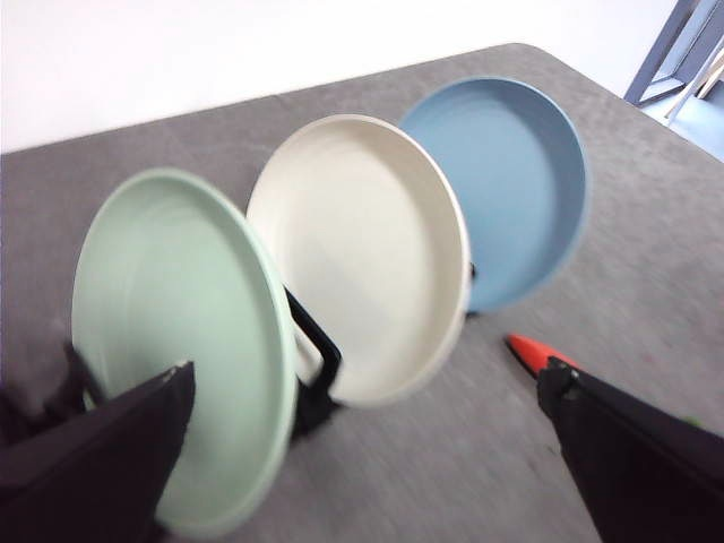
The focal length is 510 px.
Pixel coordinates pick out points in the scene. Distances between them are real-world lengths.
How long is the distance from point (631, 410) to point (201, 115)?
2.069ft

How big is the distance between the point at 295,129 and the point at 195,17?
162 millimetres

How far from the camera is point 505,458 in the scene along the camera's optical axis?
39.6cm

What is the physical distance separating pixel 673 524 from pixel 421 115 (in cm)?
43.4

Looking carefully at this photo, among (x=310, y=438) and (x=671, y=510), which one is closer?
(x=671, y=510)

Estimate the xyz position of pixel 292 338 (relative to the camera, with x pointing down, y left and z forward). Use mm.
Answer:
(34, 40, 264)

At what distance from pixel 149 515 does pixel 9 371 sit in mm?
350

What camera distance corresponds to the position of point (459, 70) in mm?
830

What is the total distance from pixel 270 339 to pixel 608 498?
19.3 centimetres

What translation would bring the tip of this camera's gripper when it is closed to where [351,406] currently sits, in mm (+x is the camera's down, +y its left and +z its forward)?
(80, 15, 275)

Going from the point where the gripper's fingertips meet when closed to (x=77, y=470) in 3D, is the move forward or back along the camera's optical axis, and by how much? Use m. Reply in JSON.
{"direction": "back", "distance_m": 0.047}

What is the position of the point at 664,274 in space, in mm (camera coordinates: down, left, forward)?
(2, -331, 581)

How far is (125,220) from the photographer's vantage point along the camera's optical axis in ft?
1.105

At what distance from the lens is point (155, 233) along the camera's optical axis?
0.331 meters

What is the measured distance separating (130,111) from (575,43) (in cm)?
91.9

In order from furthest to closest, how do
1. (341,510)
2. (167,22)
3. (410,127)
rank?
(167,22)
(410,127)
(341,510)

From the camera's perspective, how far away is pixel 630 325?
1.701 feet

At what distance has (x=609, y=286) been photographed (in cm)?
55.1

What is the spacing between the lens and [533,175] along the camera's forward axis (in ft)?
1.452

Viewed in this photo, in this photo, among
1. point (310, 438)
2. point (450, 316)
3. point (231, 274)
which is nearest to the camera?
point (231, 274)

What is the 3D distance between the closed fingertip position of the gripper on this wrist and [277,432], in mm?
144

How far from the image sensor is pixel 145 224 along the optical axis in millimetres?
333

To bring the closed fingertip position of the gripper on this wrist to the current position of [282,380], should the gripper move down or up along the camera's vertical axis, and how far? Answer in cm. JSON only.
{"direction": "down", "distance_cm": 2.8}

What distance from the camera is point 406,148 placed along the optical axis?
341mm

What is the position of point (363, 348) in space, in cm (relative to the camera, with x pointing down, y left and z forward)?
(5.6, 0.5, 37.3)

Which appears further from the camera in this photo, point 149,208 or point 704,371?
point 704,371

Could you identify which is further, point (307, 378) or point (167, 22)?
point (167, 22)
